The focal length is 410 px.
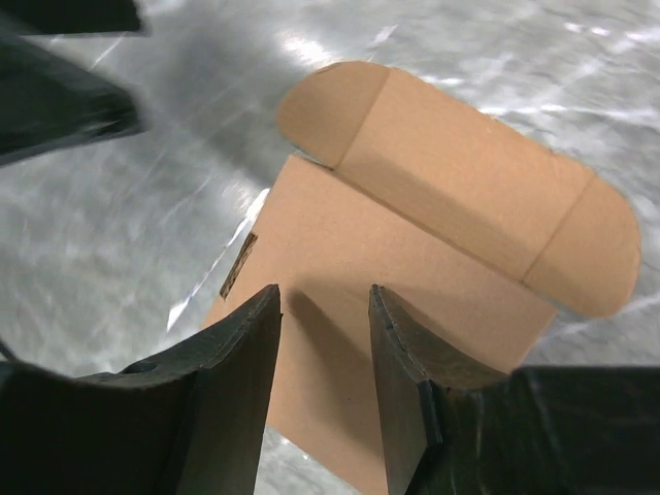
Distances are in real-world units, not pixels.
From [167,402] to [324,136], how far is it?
0.172 meters

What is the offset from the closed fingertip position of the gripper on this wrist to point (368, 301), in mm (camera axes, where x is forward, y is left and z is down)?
(0, -17, 2)

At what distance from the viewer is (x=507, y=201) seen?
0.186 m

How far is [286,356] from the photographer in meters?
0.159

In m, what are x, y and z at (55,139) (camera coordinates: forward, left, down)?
(0.127, 0.089, -0.033)

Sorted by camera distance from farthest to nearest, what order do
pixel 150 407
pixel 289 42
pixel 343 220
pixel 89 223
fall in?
pixel 89 223, pixel 289 42, pixel 343 220, pixel 150 407

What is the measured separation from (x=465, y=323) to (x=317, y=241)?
61 mm

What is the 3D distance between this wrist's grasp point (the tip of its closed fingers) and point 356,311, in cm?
1.4

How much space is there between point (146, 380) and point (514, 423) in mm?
54

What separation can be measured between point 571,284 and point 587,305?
1.2cm

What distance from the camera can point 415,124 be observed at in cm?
19.5

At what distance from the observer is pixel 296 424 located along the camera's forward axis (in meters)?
0.159

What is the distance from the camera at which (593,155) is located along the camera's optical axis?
18.1cm

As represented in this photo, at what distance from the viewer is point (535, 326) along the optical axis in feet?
0.452

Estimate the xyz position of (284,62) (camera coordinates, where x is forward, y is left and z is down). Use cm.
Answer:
(21.4, 2.8, -9.7)

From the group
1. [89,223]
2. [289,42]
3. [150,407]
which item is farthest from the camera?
[89,223]

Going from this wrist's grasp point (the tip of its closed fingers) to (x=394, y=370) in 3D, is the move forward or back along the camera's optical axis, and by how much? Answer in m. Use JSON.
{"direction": "back", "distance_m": 0.064}

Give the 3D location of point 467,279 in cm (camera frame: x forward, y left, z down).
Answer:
(14.1, -4.5, 1.2)

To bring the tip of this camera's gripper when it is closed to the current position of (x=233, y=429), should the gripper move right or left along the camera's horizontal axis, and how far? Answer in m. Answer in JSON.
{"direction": "left", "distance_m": 0.017}

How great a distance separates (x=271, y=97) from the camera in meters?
0.218

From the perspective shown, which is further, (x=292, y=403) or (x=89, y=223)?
(x=89, y=223)

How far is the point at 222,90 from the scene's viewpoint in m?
0.225

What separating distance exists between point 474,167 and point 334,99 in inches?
3.06

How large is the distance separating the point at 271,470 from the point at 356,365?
5.18 inches

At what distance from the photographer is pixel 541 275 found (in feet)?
0.602

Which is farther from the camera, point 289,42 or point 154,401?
point 289,42
